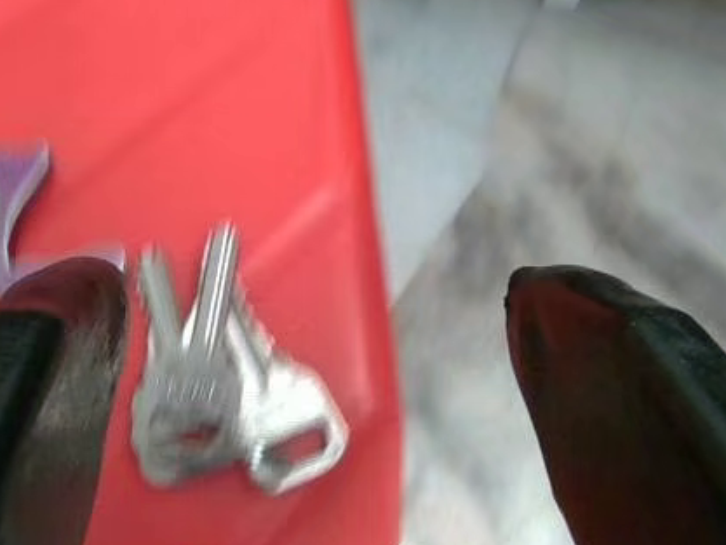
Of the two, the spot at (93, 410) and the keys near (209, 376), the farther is the keys near (209, 376).
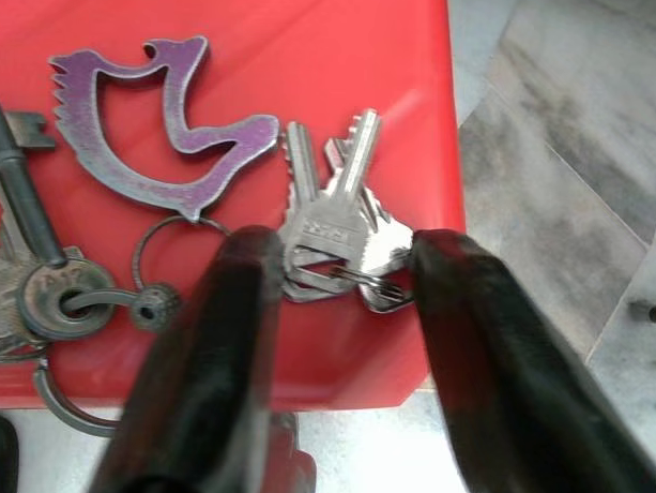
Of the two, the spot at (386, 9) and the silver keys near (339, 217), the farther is the spot at (386, 9).
